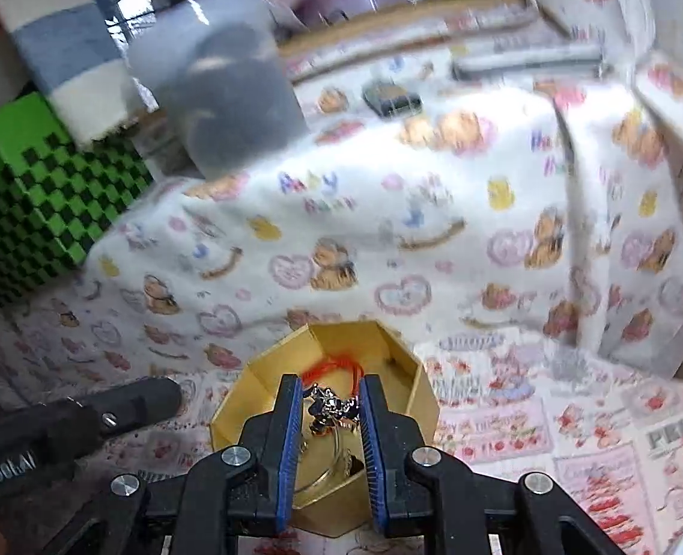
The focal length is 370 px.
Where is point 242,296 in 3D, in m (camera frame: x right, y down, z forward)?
(-0.067, 0.013, 0.244)

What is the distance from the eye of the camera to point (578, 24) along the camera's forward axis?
0.169 metres

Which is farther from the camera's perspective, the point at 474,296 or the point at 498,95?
the point at 474,296

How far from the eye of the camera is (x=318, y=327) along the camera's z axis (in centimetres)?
23.8

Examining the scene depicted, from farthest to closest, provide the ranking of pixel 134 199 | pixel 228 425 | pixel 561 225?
pixel 134 199
pixel 228 425
pixel 561 225

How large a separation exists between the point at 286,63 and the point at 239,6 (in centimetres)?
10.5

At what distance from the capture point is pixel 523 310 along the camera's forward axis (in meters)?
0.225

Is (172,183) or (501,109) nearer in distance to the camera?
(501,109)

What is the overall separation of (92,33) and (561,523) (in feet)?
1.201

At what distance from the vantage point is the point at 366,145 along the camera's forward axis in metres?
0.175

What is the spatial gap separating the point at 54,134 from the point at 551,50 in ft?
1.120

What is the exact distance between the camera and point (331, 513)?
0.462 ft

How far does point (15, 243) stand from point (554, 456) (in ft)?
1.268

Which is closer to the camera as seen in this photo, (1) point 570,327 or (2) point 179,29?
(2) point 179,29

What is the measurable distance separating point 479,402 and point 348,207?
0.439 ft

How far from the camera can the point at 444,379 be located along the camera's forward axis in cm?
21.7

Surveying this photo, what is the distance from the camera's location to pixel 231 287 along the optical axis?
24.0 centimetres

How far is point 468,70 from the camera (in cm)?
18.0

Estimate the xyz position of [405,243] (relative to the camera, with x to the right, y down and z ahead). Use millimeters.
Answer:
(35, -19, 203)

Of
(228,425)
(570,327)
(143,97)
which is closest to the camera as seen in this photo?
(228,425)

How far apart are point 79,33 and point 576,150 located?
1.113 ft

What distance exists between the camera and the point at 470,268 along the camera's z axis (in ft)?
0.689

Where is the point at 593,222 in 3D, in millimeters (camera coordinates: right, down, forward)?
(134, -30, 162)
